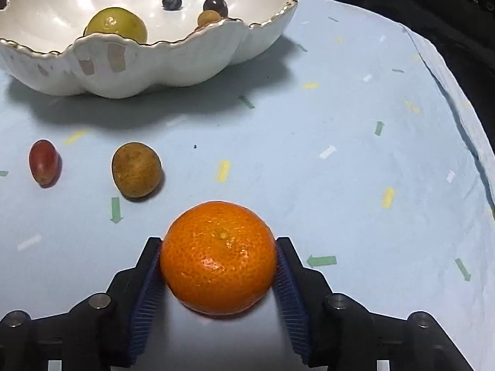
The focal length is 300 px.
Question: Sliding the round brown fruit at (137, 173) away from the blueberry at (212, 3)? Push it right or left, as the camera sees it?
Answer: left

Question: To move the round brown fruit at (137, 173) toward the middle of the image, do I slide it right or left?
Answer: right

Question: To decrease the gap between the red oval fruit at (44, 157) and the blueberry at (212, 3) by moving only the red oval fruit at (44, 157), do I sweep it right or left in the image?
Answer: right

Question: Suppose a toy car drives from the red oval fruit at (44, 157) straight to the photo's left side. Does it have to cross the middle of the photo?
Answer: no

